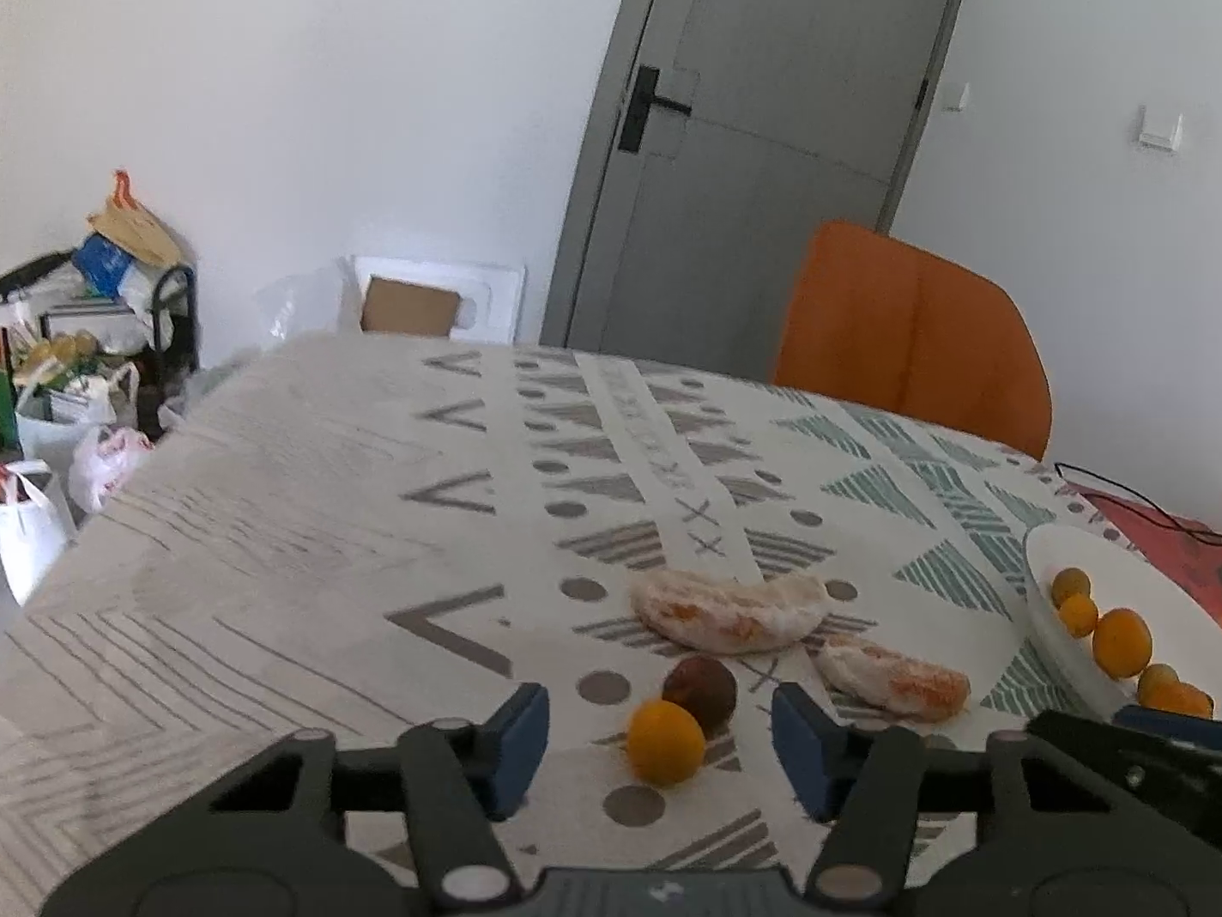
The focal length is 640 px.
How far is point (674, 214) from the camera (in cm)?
146.6
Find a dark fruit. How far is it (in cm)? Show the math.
Pixel: (701, 683)
Edges: (676, 666), (731, 714)
Span in the image = sqrt((731 - 676)**2 + (714 - 666)**2) = 73 px
Actual span ~ 2.3 cm
Depth = focal length * actual span / span in the image = 640 * 2.3 / 73 = 20.2 cm
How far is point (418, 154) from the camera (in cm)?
124.5
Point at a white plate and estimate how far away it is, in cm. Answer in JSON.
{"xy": [1187, 640], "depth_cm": 31.4}
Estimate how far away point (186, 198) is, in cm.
111.0
